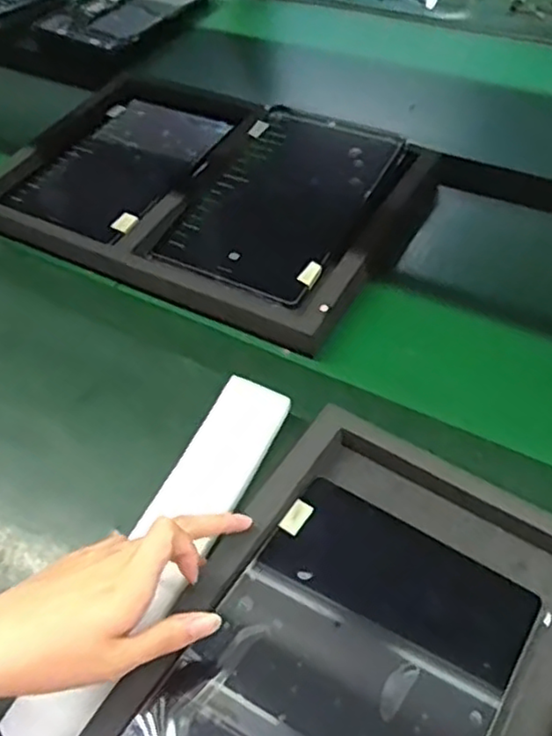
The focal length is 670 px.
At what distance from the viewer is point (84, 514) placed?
0.49 m

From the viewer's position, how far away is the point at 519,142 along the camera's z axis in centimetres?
87.9

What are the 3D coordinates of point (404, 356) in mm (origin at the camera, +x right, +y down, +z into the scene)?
(112, -10, 586)

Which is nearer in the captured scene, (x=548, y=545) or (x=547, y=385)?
(x=548, y=545)

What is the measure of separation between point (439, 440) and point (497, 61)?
630 mm

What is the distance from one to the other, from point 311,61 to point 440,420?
2.003 feet

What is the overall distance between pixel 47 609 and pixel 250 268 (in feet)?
1.26

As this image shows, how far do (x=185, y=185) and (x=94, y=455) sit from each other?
323mm

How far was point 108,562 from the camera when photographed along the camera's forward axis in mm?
371

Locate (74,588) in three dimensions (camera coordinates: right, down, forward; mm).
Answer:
(-109, 119, 359)

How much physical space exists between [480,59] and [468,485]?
0.69m

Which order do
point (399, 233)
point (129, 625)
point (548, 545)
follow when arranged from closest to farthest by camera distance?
point (129, 625), point (548, 545), point (399, 233)

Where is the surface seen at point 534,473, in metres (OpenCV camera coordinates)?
(0.192, 0.078, 0.502)

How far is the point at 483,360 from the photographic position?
0.56 metres

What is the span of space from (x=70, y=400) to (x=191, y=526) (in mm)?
212

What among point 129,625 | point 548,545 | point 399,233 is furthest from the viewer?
point 399,233

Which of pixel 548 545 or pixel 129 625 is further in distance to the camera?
pixel 548 545

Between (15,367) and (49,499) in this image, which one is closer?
(49,499)

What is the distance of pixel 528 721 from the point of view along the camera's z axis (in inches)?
15.00

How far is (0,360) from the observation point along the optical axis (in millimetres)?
583

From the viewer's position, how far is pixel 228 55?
3.102 ft

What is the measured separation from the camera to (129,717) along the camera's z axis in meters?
0.37

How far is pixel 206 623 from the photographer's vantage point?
1.216ft
